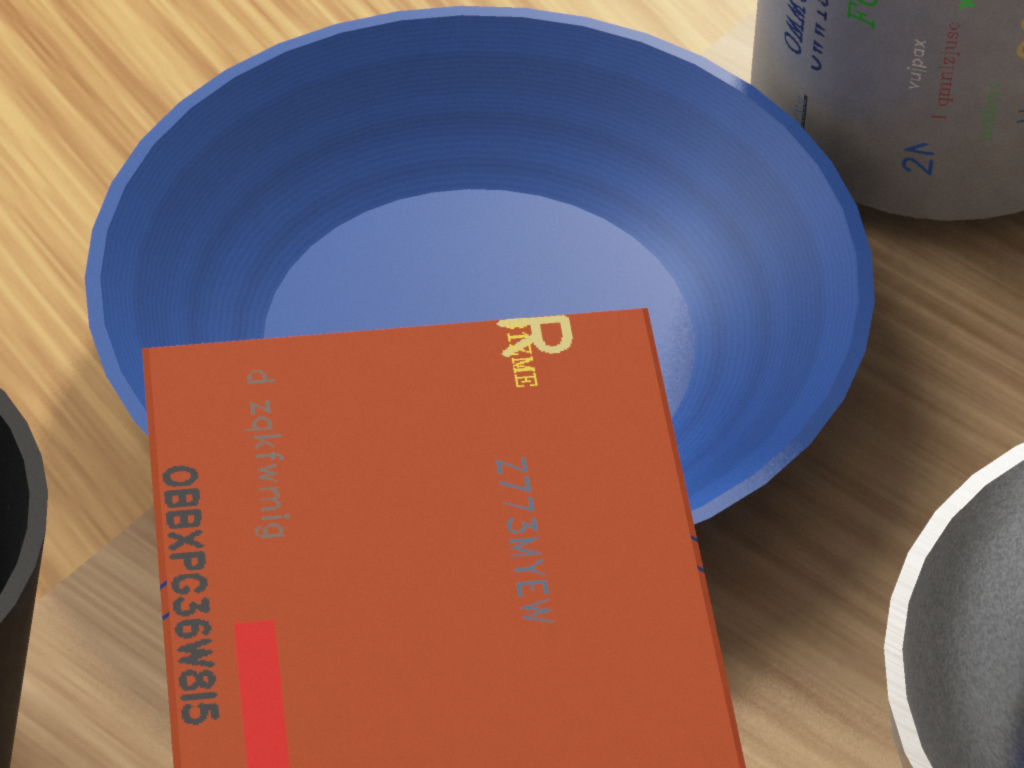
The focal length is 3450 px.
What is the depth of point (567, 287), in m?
0.693
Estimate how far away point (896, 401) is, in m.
0.679
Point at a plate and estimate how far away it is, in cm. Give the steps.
Location: (500, 216)
Opposite edges: (110, 185), (873, 307)
Size in pixels = √((873 − 110)² + (307 − 185)²) = 773 px
True size ≈ 15.2 cm
Depth = focal length × true size ÷ size in pixels = 3450 × 15.2 ÷ 773 = 67.8 cm
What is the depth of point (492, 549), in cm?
37.4
